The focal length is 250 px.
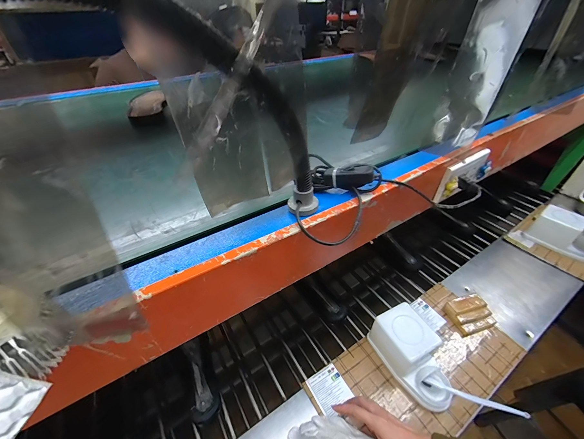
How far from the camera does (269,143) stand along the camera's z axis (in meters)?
0.206

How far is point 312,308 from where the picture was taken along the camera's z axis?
765 mm

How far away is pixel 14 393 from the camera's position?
0.141 m

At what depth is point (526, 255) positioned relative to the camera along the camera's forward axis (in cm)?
86.1

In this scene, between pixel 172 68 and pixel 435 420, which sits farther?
pixel 435 420

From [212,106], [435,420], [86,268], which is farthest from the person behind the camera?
[435,420]

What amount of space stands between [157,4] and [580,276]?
122.1cm

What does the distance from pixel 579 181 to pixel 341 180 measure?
147.4 cm

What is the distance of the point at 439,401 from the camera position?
0.516 metres

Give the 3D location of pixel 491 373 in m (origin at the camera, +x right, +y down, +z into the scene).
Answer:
(0.462, 0.356, 0.577)

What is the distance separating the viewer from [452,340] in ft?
2.074

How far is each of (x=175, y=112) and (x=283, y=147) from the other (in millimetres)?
90

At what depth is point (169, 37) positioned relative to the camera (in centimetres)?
13.3

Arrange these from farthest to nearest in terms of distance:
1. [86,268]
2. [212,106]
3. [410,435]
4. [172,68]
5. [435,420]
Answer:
[435,420] → [410,435] → [86,268] → [212,106] → [172,68]

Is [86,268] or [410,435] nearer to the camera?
[86,268]

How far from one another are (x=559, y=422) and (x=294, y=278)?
152.8 cm

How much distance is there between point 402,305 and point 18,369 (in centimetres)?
62.2

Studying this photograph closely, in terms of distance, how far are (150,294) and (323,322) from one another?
24.12 inches

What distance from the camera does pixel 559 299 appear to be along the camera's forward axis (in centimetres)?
72.2

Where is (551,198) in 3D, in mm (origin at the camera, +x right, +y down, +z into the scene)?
(1218, -99, 1175)

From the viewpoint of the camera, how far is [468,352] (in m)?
0.612

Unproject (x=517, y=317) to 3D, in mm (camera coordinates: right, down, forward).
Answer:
(618, 270, 687)

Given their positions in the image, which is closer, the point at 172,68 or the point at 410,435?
the point at 172,68
